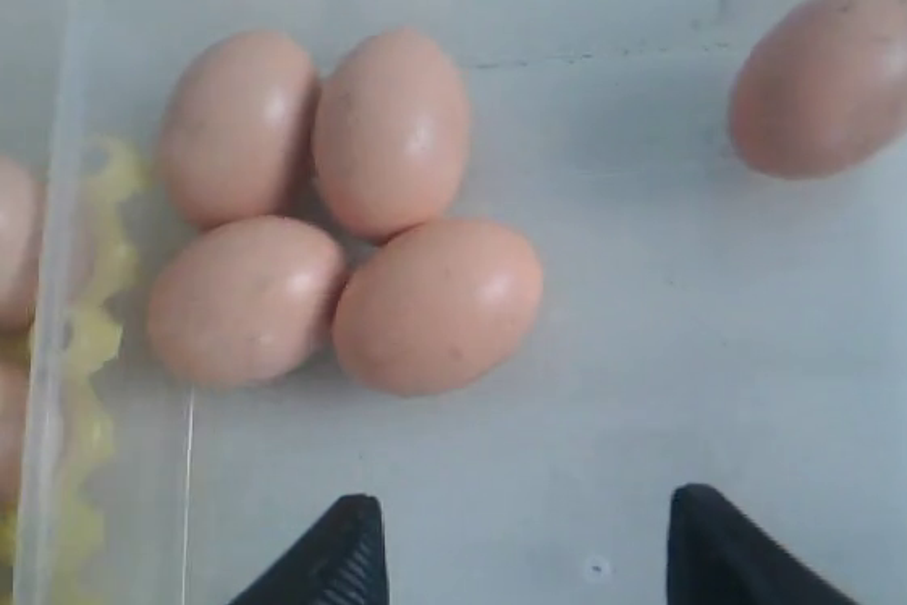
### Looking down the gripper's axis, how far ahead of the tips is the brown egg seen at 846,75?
About 9.5 centimeters.

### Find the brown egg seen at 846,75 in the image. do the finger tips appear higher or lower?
Lower.

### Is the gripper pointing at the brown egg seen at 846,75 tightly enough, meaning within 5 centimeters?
No.

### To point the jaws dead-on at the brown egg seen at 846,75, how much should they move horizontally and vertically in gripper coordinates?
7.7 centimeters to the right, 6.3 centimeters up.

